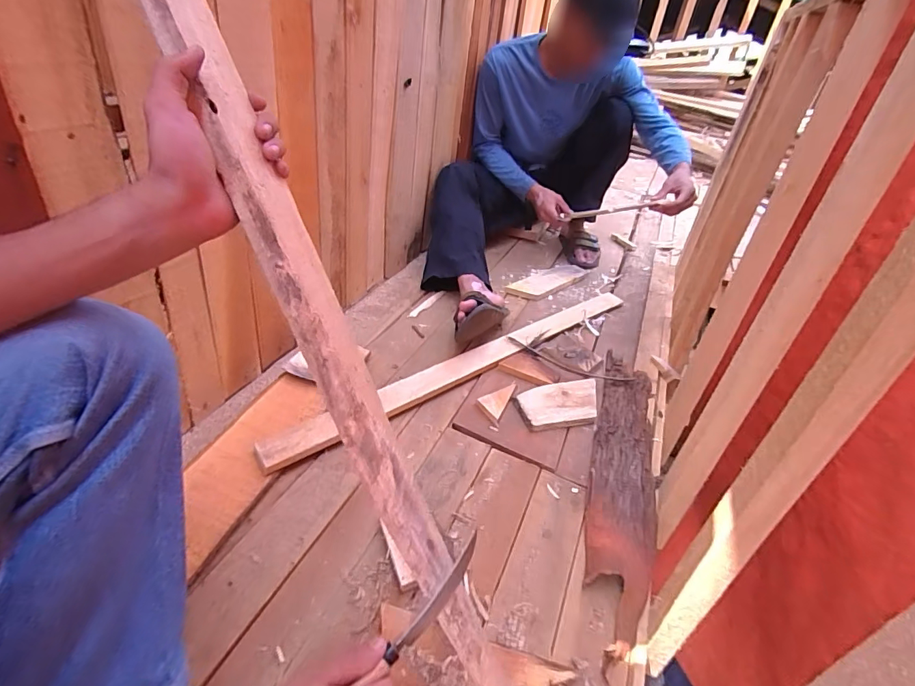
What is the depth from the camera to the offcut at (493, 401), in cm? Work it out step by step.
Opposite edges: (476, 403), (515, 386)
Actual size parallel to the image plane ≈ 8.1 cm
Size in pixels = √((515 - 476)² + (403 - 386)²) = 43 px
Focal length ≈ 450 px
Distance = focal length × actual size / size in pixels = 450 × 8.1 / 43 = 84.8 cm
